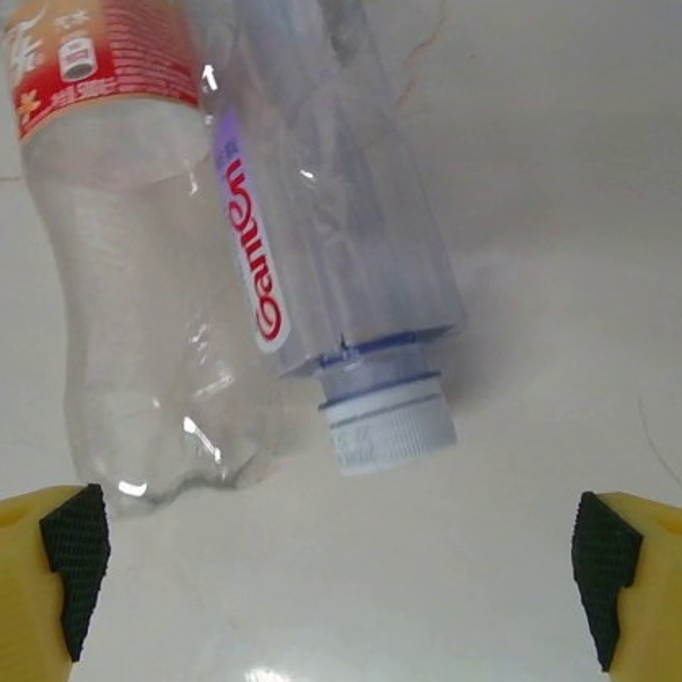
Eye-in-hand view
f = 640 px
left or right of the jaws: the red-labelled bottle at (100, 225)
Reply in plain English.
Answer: For alignment with the red-labelled bottle at (100, 225), the direction of travel is left.
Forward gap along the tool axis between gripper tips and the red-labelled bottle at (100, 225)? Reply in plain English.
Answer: Only counting the approach direction, the red-labelled bottle at (100, 225) is forward of the fingertip plane by 4.6 in.
